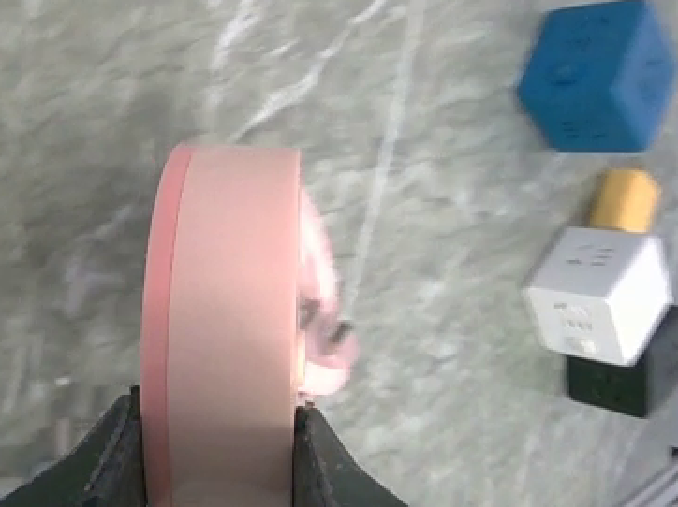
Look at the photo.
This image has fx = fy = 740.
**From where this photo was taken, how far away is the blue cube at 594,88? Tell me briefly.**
37.9 cm.

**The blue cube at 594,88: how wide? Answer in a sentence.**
My estimate is 8.3 cm.

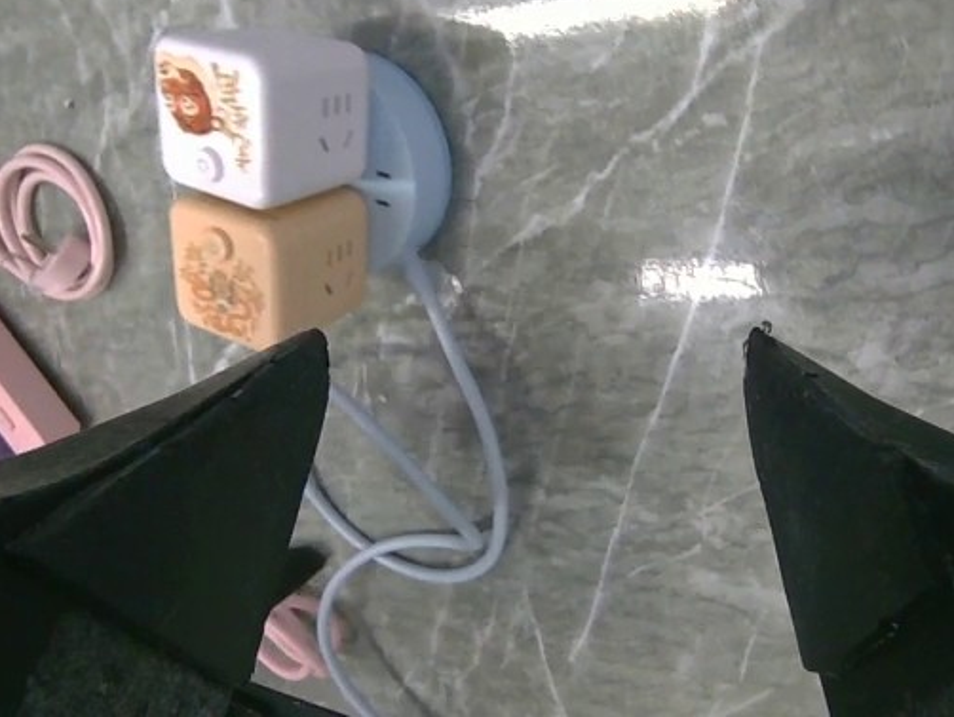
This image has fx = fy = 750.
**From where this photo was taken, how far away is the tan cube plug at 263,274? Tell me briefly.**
28.0 cm.

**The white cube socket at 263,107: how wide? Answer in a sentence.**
My estimate is 7.5 cm.

